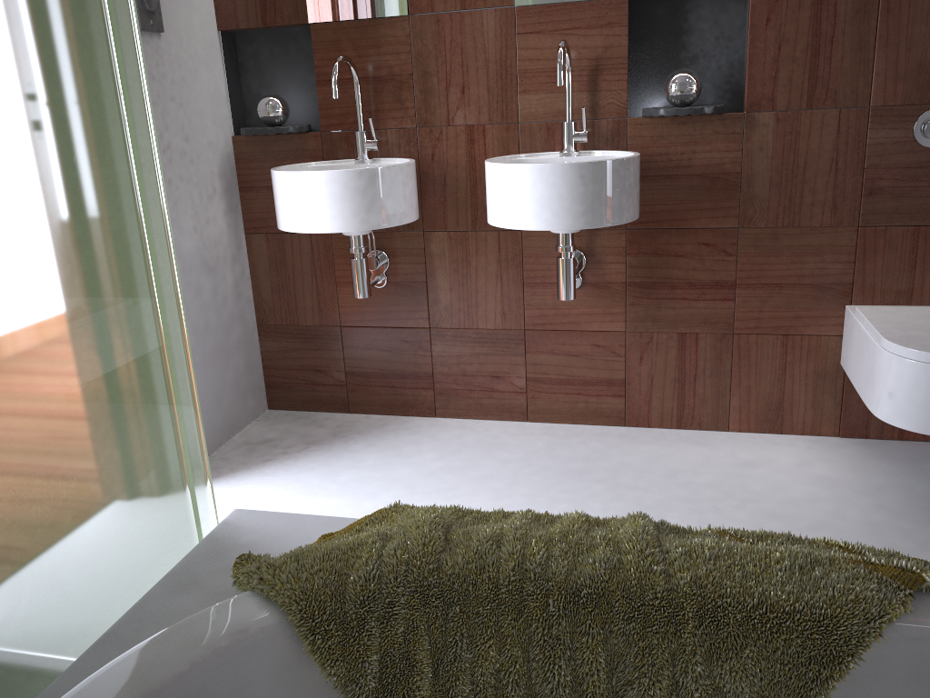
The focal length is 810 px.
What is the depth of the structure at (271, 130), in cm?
257.1
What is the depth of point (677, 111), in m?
2.248
